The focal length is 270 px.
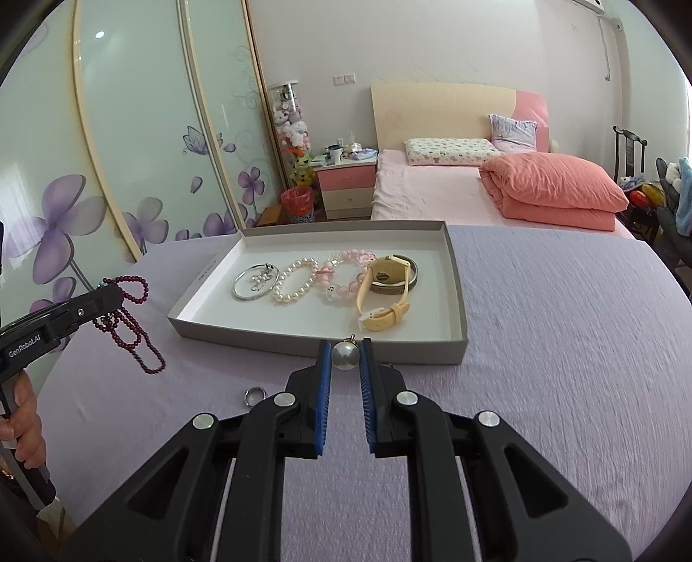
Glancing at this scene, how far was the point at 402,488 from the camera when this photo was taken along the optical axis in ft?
0.460

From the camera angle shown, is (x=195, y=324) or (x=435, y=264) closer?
(x=195, y=324)

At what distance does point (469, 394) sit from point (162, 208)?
4.524 ft

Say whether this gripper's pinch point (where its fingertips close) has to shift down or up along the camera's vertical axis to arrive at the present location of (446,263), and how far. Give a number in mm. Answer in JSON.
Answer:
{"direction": "up", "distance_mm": 57}

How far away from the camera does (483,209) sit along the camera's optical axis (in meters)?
1.040

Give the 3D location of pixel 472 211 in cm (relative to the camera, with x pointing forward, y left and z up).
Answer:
(103.8, -55.2, 30.0)

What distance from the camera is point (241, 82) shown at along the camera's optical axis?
4.835ft

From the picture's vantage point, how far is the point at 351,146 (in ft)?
6.154

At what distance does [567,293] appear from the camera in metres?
0.243

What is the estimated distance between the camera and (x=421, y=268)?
1.049 ft

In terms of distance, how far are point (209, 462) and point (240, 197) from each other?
183.9 cm

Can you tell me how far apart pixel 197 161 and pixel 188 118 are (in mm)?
276

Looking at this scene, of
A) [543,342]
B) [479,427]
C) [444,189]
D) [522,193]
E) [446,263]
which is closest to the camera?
[479,427]

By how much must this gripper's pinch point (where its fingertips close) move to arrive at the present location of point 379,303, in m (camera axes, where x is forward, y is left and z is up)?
(0.157, -0.036, 0.012)

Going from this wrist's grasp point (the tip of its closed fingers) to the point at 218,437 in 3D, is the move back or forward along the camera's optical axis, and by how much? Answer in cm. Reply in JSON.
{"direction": "back", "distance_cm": 6.8}

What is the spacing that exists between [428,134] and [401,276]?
6.421 ft

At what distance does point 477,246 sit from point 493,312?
0.427 ft

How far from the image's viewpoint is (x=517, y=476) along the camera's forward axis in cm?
4.6

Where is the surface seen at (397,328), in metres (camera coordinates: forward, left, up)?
(0.254, -0.051, -0.046)

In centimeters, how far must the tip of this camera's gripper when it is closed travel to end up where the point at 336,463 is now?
10.4

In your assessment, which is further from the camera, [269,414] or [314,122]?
[314,122]

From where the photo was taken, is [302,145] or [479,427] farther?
[302,145]

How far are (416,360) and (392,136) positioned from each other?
2.040 m

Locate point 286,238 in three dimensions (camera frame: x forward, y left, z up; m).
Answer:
(0.409, 0.092, 0.066)

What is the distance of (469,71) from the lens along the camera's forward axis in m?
1.416

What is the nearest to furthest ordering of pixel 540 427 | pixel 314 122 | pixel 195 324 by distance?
pixel 540 427
pixel 195 324
pixel 314 122

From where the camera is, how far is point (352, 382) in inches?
8.58
